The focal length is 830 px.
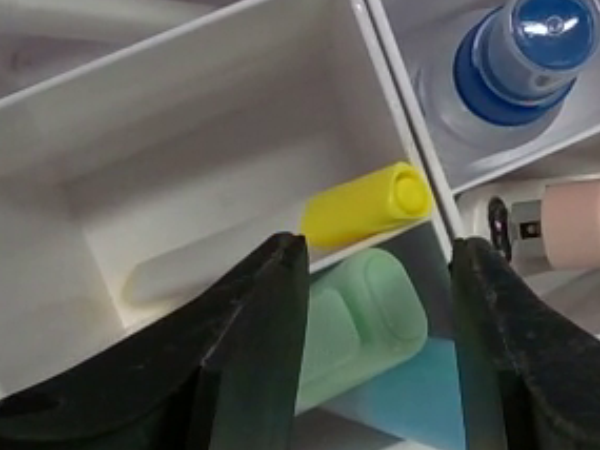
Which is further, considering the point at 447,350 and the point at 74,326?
the point at 74,326

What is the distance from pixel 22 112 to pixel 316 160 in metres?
0.114

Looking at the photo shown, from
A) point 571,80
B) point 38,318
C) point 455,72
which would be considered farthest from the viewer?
point 38,318

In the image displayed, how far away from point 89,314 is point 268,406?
0.425ft

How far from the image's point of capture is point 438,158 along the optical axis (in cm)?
17.3

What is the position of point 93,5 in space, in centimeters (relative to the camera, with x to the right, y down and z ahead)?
(-4.8, -5.2, 19.9)

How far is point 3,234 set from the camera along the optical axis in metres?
0.201

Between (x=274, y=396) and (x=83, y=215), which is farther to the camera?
(x=83, y=215)

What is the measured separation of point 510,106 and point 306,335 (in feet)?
0.202

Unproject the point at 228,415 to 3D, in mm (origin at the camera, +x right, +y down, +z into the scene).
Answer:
(-8, 21, 94)

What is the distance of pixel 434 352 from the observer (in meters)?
0.178

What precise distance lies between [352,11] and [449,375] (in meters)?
0.078

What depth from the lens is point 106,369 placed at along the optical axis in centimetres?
9.1

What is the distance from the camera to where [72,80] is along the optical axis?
152mm

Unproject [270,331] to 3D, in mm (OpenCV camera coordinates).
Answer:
(-4, 15, 118)

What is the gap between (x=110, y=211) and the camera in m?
0.259

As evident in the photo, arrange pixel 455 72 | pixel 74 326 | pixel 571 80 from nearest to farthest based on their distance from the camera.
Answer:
pixel 571 80
pixel 455 72
pixel 74 326

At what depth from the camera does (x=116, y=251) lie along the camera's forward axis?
0.260m

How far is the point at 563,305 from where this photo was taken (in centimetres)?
24.4

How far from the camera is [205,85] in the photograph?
0.199 metres

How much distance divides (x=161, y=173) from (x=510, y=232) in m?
0.109

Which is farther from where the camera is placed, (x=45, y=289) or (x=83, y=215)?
(x=83, y=215)

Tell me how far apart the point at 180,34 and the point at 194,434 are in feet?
0.285
